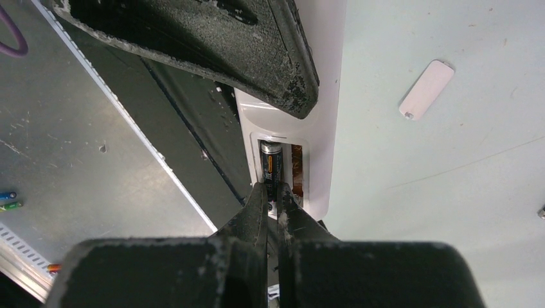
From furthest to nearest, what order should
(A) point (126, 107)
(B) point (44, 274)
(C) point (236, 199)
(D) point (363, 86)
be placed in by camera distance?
(B) point (44, 274) → (C) point (236, 199) → (A) point (126, 107) → (D) point (363, 86)

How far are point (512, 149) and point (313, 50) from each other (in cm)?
33.6

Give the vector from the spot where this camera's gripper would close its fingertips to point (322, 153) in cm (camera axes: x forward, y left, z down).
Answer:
(-2.1, -2.3, -1.8)

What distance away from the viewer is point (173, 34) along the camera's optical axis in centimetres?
8.8

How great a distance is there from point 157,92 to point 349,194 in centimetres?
26.7

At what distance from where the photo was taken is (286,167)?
5.45 inches

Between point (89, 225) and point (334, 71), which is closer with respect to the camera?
point (334, 71)

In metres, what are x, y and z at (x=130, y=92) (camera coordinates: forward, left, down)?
(0.320, 0.168, -0.073)

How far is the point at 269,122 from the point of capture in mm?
116

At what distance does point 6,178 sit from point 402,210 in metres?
0.57

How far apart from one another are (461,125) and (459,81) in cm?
5.0

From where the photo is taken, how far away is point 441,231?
375mm

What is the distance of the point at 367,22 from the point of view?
263 millimetres

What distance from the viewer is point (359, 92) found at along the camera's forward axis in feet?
0.97

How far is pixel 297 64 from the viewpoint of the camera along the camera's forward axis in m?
0.09

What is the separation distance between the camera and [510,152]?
31.0 centimetres

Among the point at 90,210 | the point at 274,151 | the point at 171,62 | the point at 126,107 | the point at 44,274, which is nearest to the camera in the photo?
the point at 171,62

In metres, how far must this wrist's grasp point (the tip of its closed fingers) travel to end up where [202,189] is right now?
0.25

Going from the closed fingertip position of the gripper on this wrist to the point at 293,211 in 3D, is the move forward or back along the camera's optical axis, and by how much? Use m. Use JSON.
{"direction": "back", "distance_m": 0.052}

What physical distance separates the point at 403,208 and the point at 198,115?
0.29 m

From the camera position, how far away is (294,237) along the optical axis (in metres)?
0.08

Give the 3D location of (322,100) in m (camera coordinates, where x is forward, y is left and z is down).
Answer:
(0.106, -0.018, -0.021)

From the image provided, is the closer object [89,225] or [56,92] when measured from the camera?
[56,92]

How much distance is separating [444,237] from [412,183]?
10.8 cm

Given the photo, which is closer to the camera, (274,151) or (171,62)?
(171,62)

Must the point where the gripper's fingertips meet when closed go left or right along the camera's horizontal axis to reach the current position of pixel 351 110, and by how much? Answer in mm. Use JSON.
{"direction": "right", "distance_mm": 86}

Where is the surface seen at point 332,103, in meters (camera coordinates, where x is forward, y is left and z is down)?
(0.111, -0.023, -0.021)
